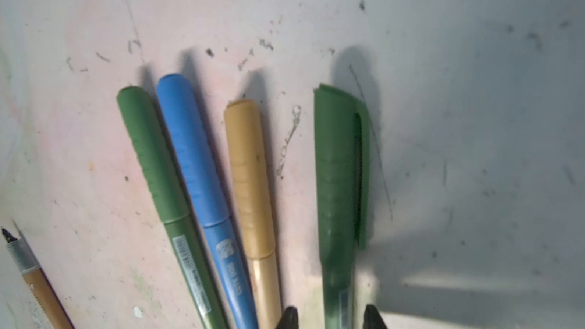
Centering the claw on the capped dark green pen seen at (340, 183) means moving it 5 millimeters to the right and 50 millimeters up.
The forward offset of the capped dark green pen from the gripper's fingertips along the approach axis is 7 millimeters.
